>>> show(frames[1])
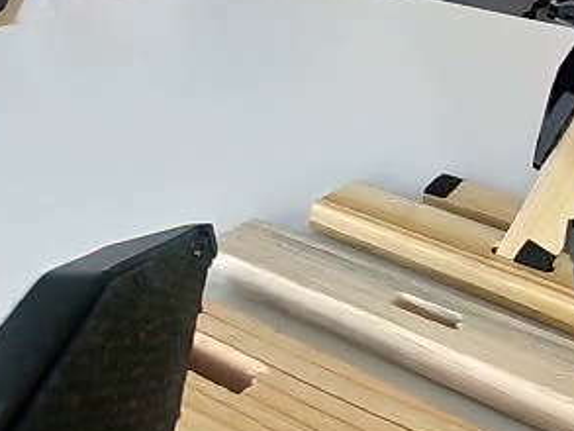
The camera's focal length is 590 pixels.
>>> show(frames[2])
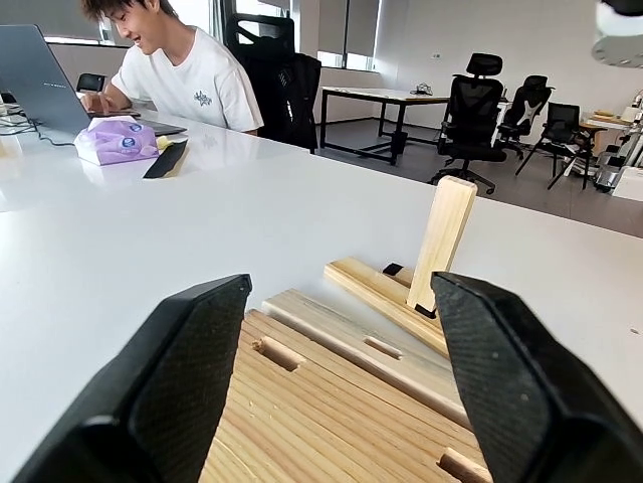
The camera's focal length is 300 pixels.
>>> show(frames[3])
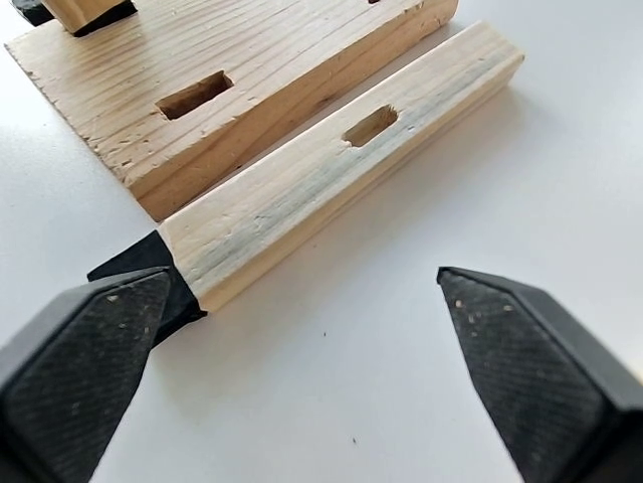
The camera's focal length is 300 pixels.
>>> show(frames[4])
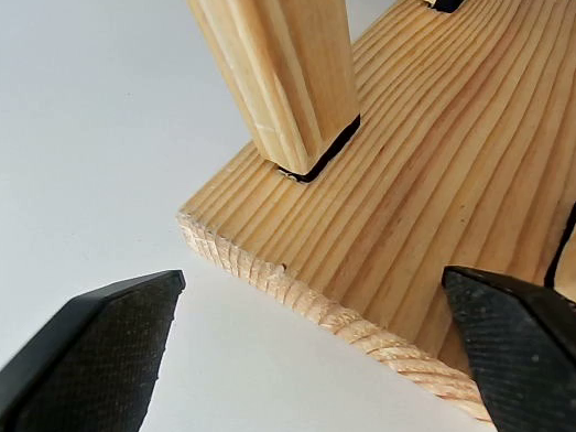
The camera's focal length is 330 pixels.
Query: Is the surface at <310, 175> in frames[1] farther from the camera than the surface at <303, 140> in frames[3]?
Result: yes
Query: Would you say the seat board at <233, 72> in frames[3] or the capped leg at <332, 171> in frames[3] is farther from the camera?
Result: the seat board
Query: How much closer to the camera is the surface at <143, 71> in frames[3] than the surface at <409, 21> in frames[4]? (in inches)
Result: 2.3 inches
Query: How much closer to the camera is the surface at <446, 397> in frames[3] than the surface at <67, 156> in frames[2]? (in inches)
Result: 19.4 inches
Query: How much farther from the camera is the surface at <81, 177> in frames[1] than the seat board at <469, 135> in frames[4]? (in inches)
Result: 8.9 inches
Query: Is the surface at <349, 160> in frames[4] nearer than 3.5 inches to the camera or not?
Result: no
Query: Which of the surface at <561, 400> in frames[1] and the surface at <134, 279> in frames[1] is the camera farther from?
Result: the surface at <561, 400> in frames[1]
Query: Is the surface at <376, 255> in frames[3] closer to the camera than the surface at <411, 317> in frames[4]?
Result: no
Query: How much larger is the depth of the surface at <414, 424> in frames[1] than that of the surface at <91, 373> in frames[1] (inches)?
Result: 5.2 inches
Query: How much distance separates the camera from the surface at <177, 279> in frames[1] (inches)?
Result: 3.5 inches
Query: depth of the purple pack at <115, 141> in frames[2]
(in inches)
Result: 22.3 inches
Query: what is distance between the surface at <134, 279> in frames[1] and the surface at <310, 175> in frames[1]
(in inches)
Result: 11.6 inches
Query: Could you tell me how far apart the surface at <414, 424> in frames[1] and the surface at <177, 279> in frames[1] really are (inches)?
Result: 5.5 inches
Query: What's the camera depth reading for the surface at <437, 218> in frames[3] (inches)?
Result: 5.3 inches
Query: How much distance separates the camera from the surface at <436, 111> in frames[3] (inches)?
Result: 5.3 inches
